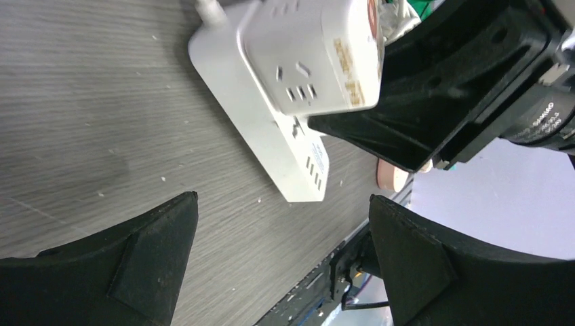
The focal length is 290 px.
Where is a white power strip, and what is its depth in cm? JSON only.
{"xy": [288, 67], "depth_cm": 14.6}
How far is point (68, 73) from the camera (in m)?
0.127
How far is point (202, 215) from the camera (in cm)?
20.5
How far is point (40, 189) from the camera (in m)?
0.127
